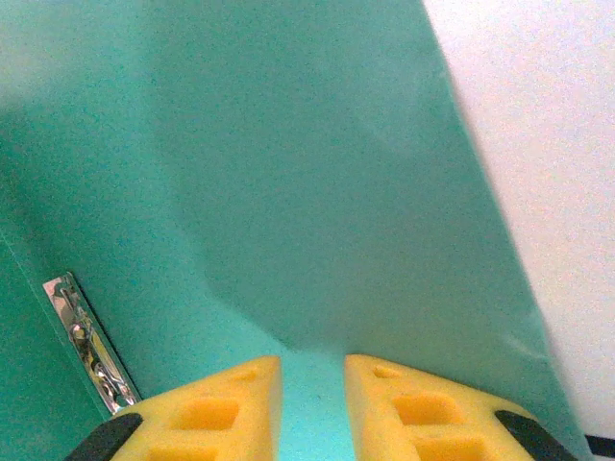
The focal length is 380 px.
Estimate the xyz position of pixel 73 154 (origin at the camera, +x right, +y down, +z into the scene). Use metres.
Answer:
(-0.083, -0.029, 0.134)

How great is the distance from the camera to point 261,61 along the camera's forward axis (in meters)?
0.07

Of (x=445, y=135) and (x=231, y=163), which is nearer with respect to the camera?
(x=445, y=135)

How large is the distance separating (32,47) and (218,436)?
13.7cm

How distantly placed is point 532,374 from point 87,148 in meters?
0.14

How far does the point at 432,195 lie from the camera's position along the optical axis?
63 millimetres

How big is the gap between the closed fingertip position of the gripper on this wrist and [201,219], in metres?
0.05

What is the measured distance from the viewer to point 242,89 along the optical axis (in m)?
0.08

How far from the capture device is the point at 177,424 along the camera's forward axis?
6.4 centimetres

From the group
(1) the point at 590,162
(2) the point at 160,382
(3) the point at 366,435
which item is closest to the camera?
(1) the point at 590,162

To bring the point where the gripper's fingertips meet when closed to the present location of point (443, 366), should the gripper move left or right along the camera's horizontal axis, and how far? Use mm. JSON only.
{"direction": "right", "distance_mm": 25}

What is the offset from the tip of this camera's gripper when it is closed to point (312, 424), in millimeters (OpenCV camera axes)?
(0, 19, 13)

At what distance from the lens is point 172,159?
0.332ft

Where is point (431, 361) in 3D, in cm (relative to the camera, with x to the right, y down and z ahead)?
(2.5, 2.5, 7.5)

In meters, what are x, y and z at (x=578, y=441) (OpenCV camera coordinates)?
(0.046, 0.035, 0.064)

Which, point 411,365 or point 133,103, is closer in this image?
point 411,365

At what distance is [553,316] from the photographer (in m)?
0.06

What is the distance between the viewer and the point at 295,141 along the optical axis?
0.248ft

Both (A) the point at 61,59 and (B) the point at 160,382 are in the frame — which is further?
(B) the point at 160,382

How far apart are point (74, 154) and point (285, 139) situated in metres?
0.10

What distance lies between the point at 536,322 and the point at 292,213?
50 millimetres

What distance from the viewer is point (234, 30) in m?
0.07

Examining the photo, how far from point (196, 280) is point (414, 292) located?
0.229 feet

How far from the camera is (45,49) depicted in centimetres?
12.0

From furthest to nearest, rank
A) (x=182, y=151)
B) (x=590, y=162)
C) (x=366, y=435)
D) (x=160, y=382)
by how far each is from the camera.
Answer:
1. (x=160, y=382)
2. (x=182, y=151)
3. (x=366, y=435)
4. (x=590, y=162)

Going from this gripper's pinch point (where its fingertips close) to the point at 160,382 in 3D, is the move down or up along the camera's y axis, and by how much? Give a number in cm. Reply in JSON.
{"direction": "down", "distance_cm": 2.9}

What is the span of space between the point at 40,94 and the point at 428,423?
0.514 feet
